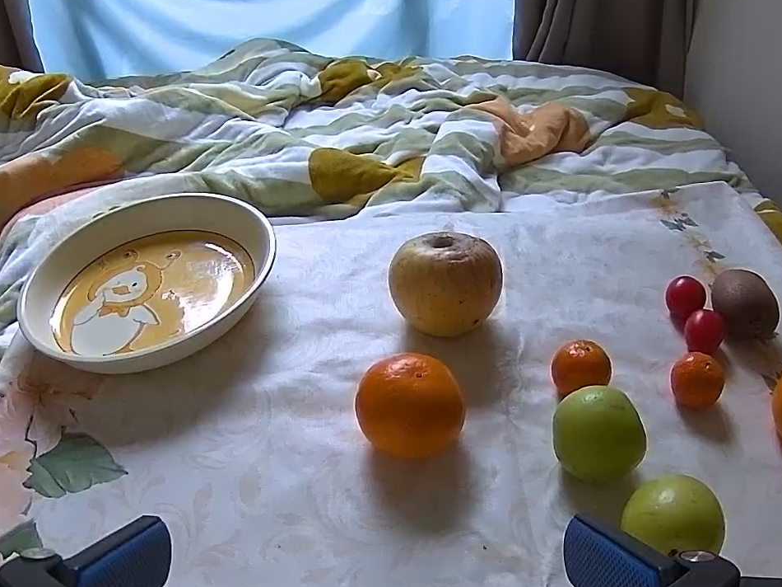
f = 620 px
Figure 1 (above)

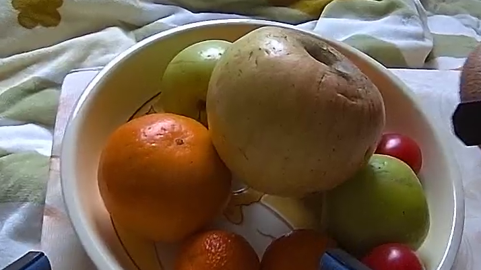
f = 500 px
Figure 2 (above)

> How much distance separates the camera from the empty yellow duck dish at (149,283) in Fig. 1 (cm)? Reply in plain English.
From the lens, the empty yellow duck dish at (149,283) in Fig. 1 is about 43.7 centimetres away.
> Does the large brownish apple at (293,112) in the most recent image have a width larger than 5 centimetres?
Yep
